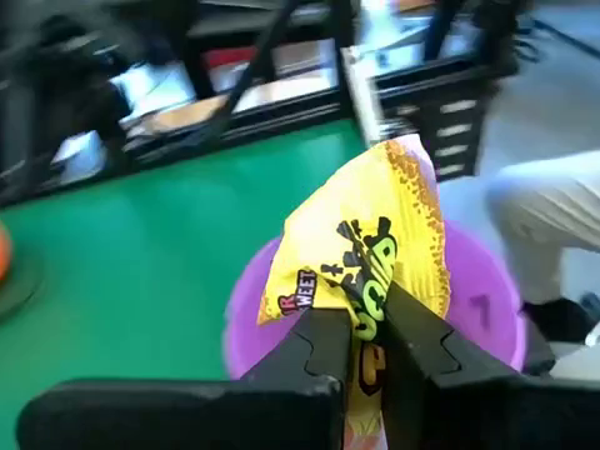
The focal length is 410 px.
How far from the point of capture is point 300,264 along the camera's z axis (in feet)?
0.30

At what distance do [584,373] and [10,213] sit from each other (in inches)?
31.82

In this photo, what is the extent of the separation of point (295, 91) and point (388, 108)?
0.534 ft

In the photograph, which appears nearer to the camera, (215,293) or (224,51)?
(215,293)

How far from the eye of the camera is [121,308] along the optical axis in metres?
0.45

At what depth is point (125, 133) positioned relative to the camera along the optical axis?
601 mm

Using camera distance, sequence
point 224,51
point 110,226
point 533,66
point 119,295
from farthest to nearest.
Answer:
1. point 533,66
2. point 224,51
3. point 110,226
4. point 119,295

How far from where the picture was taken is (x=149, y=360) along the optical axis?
0.40 m

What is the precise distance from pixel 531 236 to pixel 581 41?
2113 mm

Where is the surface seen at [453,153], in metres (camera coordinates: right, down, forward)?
(0.267, -0.125, 0.702)

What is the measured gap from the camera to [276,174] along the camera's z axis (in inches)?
22.01

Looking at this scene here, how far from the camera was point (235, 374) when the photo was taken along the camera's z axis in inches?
9.10

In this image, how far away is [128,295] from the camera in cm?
45.7

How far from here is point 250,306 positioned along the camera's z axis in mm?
272

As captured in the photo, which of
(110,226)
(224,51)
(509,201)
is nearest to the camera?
(110,226)

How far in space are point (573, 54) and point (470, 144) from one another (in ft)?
6.64

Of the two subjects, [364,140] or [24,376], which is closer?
[24,376]

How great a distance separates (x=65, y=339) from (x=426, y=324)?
459 mm

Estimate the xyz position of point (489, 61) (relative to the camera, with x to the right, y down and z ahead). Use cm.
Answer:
(29.5, -25.4, 62.6)

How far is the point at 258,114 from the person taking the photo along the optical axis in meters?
0.65

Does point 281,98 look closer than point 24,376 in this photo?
No

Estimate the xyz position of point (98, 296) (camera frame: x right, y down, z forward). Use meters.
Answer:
(-0.231, 0.082, 0.463)

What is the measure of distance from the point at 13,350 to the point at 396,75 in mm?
623
